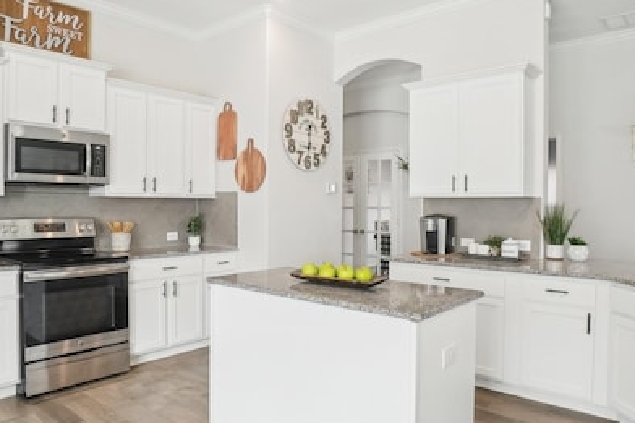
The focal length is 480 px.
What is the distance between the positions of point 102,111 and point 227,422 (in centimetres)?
270

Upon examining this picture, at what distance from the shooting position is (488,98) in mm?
3785

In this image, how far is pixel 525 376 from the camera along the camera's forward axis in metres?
3.40

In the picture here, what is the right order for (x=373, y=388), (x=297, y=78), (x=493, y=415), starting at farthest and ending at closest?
(x=297, y=78) > (x=493, y=415) > (x=373, y=388)

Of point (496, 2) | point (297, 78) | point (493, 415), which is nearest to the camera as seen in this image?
point (493, 415)

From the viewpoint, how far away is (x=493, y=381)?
11.8 ft

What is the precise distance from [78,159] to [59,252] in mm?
771

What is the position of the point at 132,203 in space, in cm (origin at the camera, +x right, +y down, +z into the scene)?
(-178, -8, 452)

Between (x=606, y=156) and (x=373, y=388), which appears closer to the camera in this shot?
(x=373, y=388)

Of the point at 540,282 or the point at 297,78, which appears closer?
the point at 540,282

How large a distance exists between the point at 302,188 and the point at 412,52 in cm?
162

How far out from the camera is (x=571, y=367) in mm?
3221

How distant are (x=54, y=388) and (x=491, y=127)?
12.3 ft

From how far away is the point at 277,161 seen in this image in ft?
14.8

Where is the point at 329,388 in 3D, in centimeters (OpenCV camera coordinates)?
(5, 80, 218)

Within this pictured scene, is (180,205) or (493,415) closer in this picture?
(493,415)

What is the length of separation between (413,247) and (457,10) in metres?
3.16

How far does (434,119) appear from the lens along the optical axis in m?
4.04

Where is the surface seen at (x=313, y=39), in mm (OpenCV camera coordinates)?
(-51, -1724, 4871)

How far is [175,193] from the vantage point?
4497 millimetres

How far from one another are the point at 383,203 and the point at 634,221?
114 inches

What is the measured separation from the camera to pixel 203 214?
4.97 metres

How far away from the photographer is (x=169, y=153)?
4.45 metres
